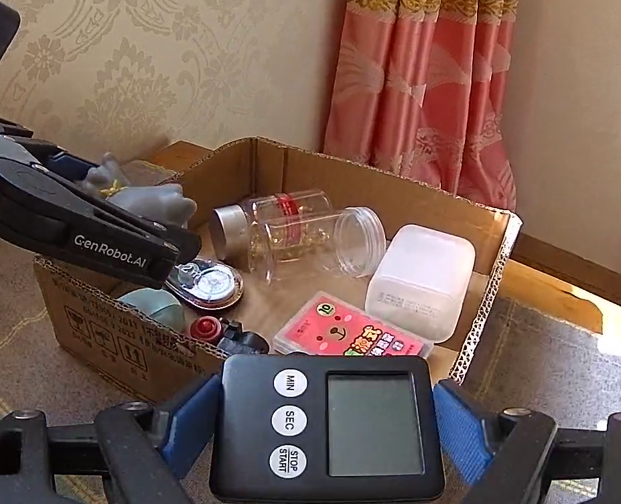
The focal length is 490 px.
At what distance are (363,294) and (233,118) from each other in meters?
0.451

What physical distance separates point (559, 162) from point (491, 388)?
1170 mm

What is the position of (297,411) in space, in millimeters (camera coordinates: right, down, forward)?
(-3, 41, 122)

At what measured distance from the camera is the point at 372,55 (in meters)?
0.847

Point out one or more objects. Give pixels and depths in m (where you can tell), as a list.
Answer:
- black digital timer [328, 430]: 0.119 m
- tape dispenser [208, 288]: 0.344 m
- teal ball [151, 306]
- box [477, 318]

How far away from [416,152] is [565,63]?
545 millimetres

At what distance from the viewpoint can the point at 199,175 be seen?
0.410 metres

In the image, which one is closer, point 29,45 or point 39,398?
point 39,398

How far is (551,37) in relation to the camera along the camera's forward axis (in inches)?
44.63

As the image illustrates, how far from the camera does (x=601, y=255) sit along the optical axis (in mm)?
1331

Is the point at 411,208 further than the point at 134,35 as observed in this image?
No

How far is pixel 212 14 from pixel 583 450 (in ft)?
2.119

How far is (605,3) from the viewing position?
1013 millimetres

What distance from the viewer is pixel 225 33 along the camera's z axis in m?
0.631

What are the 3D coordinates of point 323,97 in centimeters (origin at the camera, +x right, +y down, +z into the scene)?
(2.5, -30.5, 95.3)

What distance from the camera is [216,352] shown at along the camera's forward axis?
0.748 ft

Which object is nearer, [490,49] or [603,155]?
[490,49]

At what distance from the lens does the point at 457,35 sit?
0.914 metres
